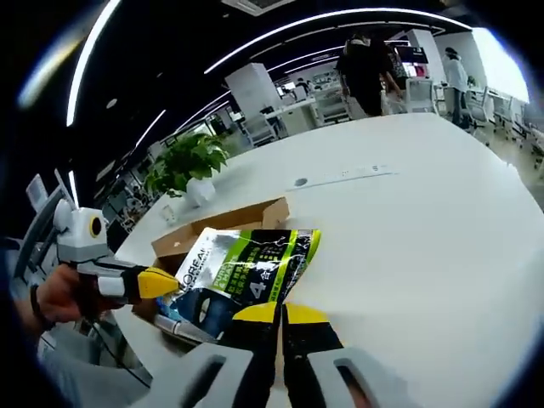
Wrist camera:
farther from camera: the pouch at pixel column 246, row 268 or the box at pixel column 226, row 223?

Probably the box.

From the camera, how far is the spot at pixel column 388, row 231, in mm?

Approximately 263 mm.

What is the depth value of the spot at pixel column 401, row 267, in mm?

That's 208 mm.

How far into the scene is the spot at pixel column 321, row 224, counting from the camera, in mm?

Roughly 347 mm from the viewpoint.

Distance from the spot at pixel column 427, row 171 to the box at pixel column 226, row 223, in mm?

529 mm or so.

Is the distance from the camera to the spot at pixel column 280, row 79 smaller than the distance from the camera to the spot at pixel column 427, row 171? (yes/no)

no

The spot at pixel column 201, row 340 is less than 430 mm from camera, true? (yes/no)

yes

